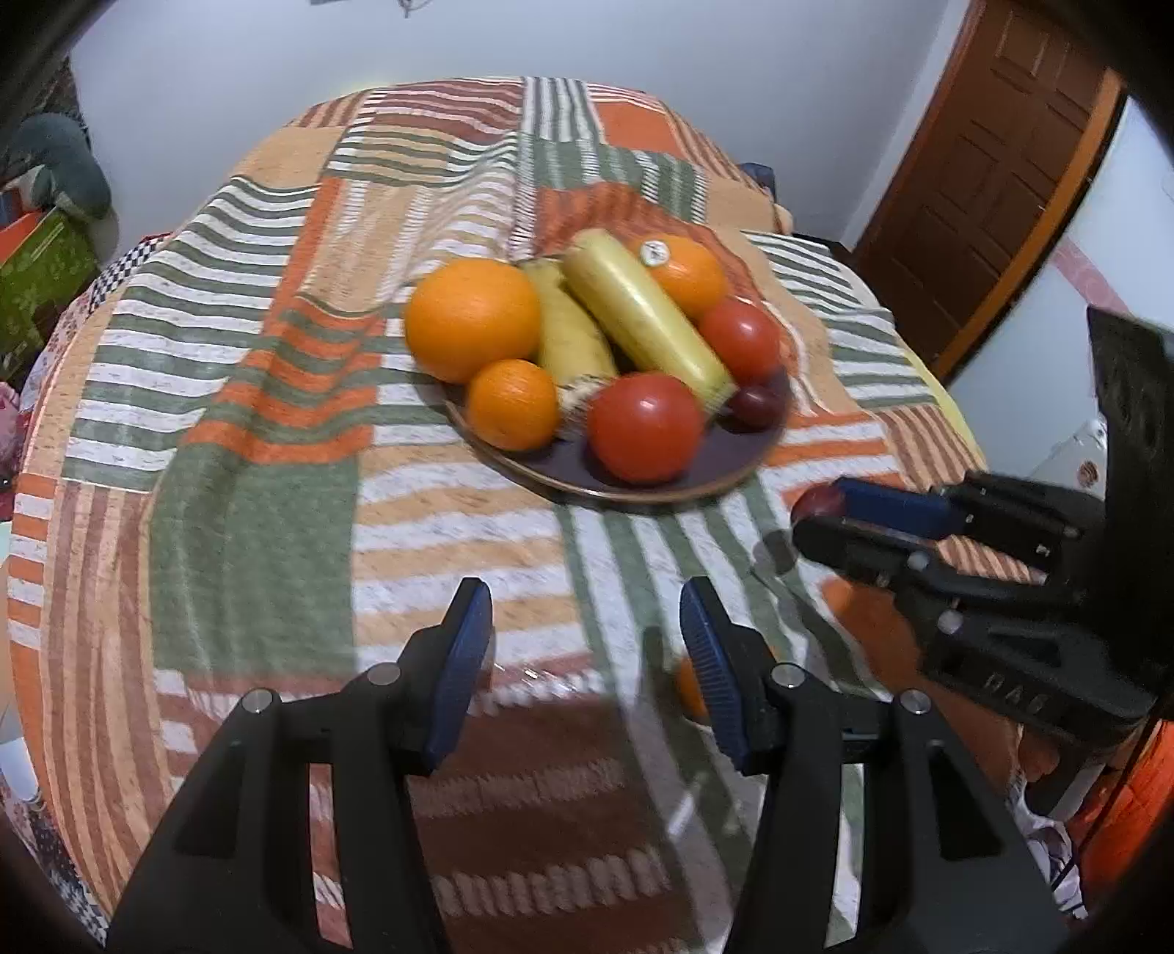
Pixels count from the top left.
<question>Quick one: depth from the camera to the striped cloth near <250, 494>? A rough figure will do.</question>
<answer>approximately 157 millimeters</answer>
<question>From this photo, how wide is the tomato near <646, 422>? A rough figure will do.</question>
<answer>approximately 45 millimeters</answer>
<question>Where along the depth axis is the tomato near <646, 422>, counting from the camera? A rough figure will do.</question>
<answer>approximately 166 millimeters</answer>
